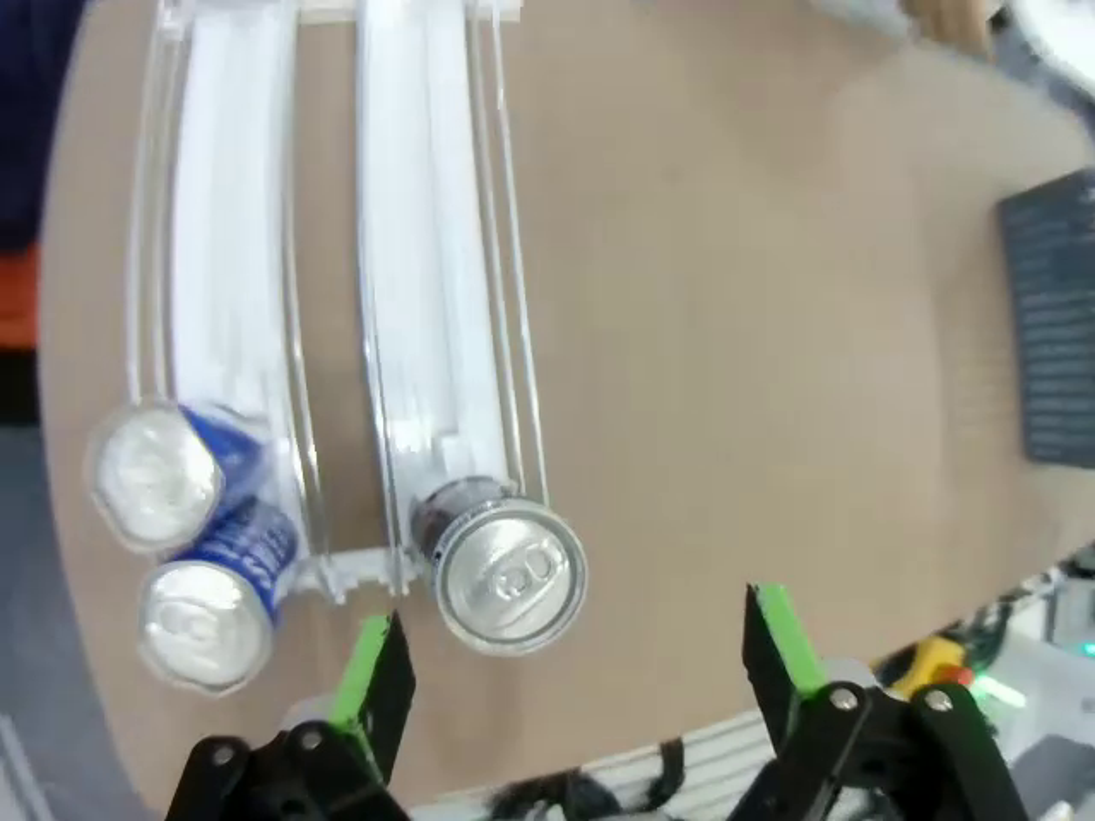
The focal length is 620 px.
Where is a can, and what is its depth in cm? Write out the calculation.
Position in the image: (507, 560)
Endpoints: (432, 591), (575, 534)
Span in the image = √((575 - 432)² + (591 - 534)²) = 154 px
Actual span ≈ 5.4 cm
Depth = focal length × actual span / span in the image = 620 × 5.4 / 154 = 21.7 cm
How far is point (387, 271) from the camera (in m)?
0.337
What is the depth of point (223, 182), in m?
0.311
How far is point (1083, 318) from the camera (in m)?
0.414
